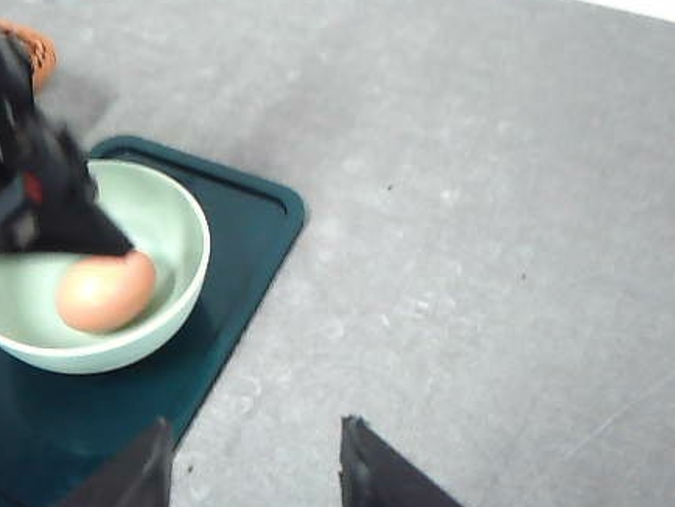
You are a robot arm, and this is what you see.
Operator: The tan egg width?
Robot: 5.3 centimetres
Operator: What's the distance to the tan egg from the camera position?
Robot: 37.9 centimetres
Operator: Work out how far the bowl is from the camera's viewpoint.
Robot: 39.5 centimetres
